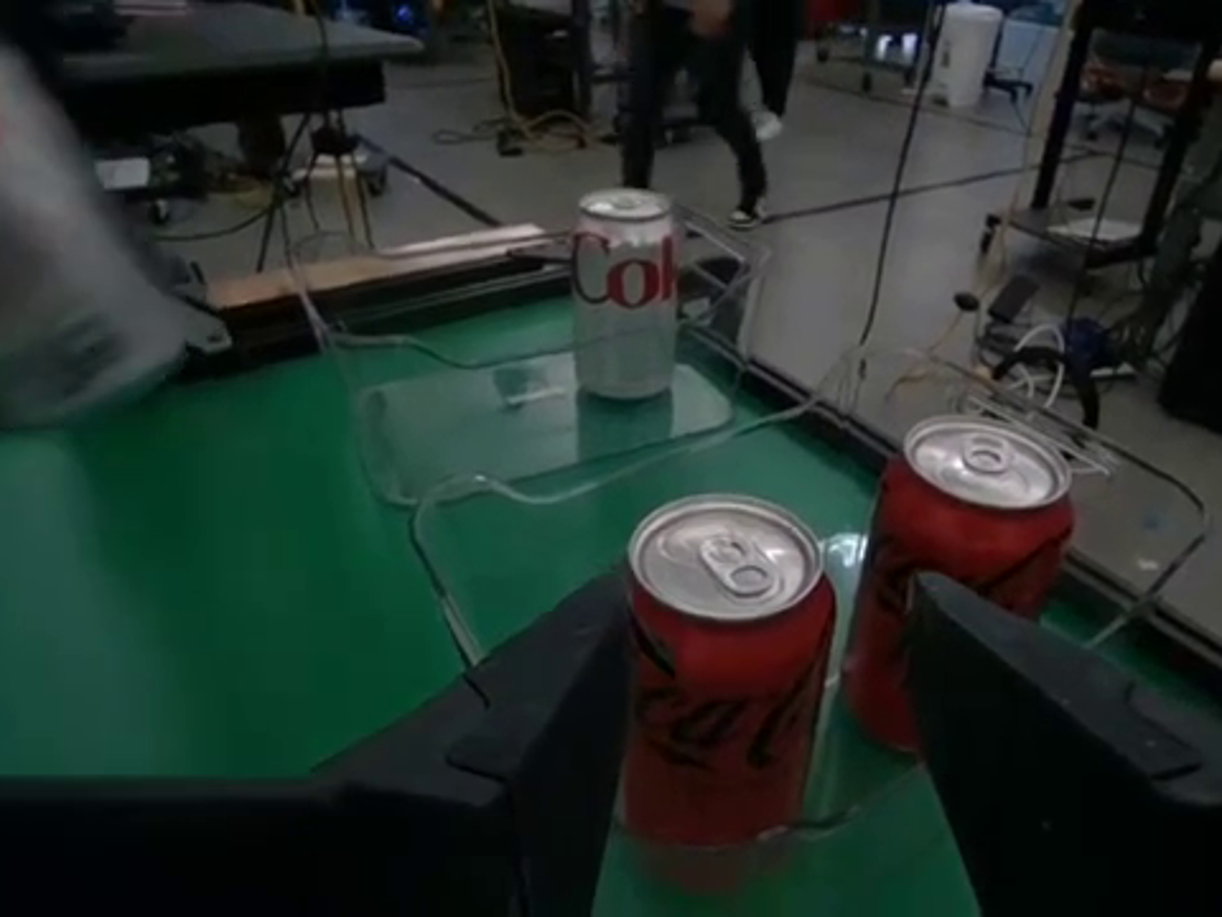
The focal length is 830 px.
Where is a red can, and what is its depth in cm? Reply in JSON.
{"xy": [734, 594], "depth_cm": 22.2}
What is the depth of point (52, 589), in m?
0.392
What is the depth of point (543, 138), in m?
4.394
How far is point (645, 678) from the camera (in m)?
0.225
